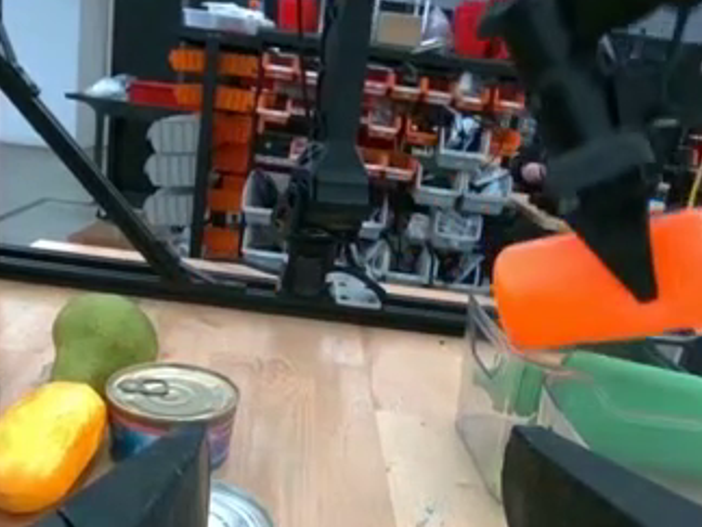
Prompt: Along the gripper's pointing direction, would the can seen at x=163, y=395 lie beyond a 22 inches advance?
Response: nope

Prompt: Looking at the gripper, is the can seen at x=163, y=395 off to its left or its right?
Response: left

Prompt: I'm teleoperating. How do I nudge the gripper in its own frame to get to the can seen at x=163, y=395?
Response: 3.4 inches left, 5.4 inches down and 12.0 inches forward

